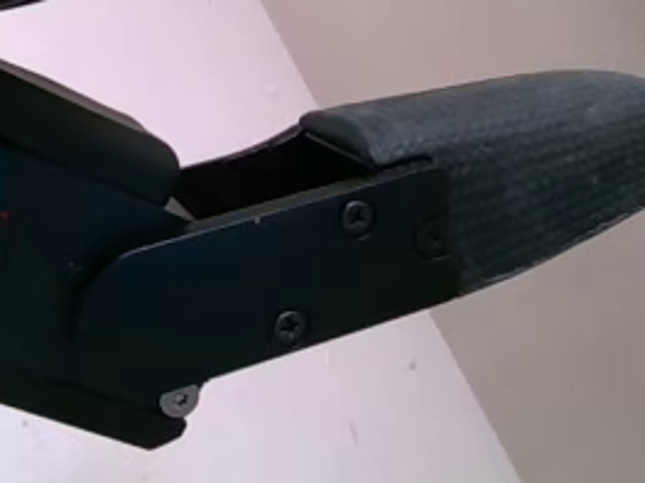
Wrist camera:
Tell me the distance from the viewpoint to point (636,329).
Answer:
That's 62.5 centimetres.
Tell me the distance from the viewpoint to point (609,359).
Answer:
That's 63.5 centimetres.
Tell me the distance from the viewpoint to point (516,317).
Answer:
That's 62.7 centimetres.
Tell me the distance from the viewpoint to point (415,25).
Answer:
That's 56.5 centimetres.
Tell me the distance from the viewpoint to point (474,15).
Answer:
That's 56.0 centimetres.
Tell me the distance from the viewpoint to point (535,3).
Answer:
That's 55.3 centimetres.
